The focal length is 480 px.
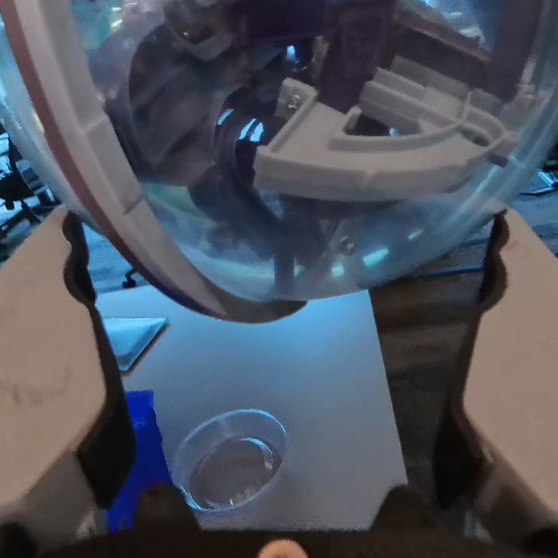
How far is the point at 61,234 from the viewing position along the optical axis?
0.110 metres

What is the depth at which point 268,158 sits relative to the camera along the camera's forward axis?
8.9cm

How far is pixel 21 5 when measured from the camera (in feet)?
0.224

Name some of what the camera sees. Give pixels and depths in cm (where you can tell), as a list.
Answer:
- clear plastic cup (230, 458)
- grey table (304, 360): 57.4 cm
- blue bin (142, 445)

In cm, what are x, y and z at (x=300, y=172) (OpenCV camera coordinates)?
(0.4, -2.2, 9.2)

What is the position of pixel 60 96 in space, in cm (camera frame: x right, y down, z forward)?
(-3.5, -3.0, 7.4)

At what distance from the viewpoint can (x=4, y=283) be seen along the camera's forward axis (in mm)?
96

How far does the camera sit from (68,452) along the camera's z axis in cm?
6.8

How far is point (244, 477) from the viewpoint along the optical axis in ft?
1.473

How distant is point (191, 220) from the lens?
0.315ft

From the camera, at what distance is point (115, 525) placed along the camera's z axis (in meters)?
0.355
